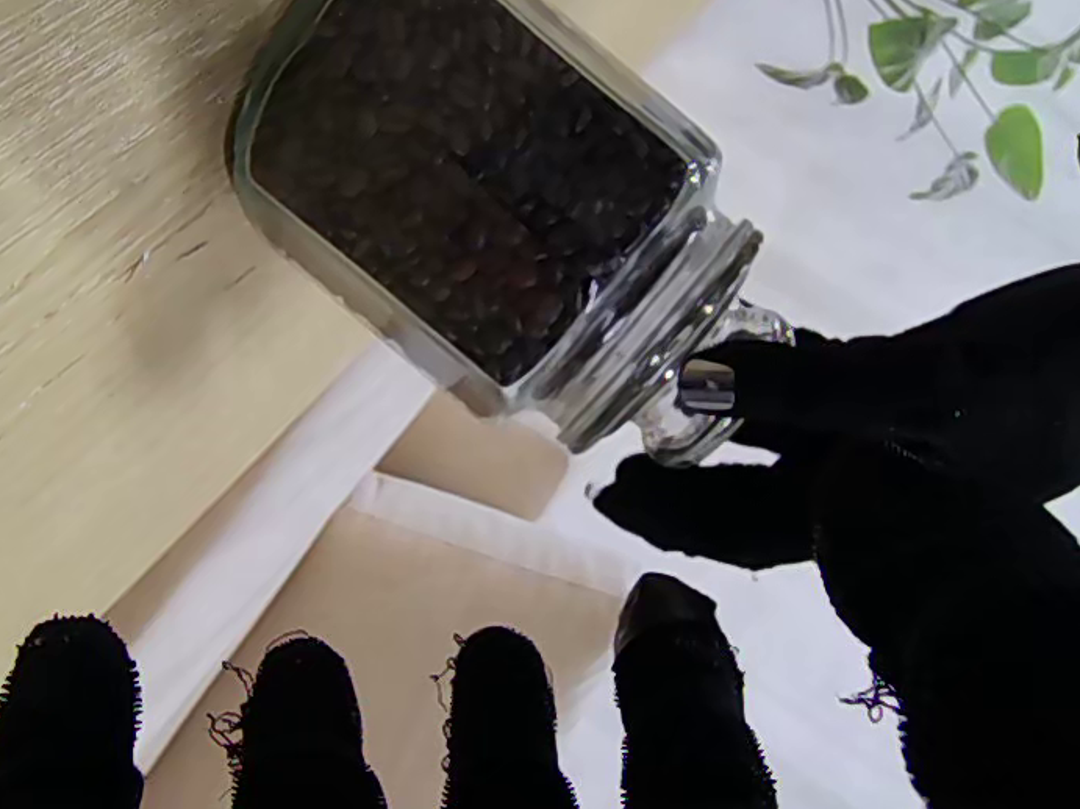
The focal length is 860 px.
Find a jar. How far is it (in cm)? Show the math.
Location: (474, 156)
Opposite edges: (278, 19), (688, 352)
Apparent size = √((688 - 278)² + (352 - 19)²) = 528 px
Real size ≈ 15.0 cm
Depth = focal length × real size / apparent size = 860 × 15.0 / 528 = 24.4 cm
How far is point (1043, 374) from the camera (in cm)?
24.1
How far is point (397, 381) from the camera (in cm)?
64.3
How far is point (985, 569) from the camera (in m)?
0.069
